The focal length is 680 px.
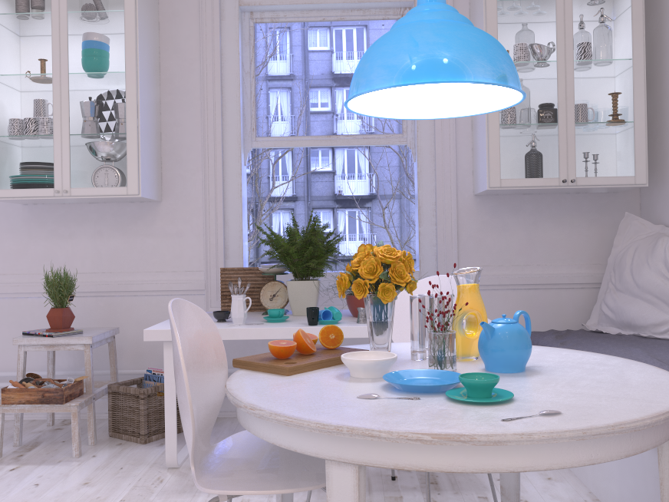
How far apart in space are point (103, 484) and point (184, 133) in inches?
78.2

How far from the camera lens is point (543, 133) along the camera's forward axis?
3484mm

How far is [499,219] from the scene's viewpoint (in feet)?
12.8

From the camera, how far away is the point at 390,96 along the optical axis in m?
2.38

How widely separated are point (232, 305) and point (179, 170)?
121 centimetres

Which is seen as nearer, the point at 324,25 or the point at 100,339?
the point at 100,339

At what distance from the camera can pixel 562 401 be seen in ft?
4.74

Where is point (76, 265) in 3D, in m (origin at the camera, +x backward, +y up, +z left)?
(-3.95, -0.08, 1.50)

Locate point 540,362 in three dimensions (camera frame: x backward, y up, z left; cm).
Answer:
(-191, -31, -58)

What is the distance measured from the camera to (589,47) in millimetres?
3473

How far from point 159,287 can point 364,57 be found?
230 cm

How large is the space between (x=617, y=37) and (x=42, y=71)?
2.98 metres

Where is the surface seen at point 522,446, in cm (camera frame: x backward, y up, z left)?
(-124, -35, -34)

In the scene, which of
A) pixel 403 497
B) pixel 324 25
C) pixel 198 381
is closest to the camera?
pixel 198 381

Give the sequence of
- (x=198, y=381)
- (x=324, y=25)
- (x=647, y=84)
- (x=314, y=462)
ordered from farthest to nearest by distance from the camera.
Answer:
(x=324, y=25)
(x=647, y=84)
(x=198, y=381)
(x=314, y=462)

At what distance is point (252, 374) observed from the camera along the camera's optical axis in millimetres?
1807

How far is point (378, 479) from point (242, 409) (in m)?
1.49

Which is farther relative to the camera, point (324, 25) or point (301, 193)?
point (301, 193)

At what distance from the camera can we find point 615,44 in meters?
3.47

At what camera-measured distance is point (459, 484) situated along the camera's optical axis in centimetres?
273

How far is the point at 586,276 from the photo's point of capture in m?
3.85

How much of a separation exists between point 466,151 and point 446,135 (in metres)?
0.15

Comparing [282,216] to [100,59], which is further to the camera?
[282,216]
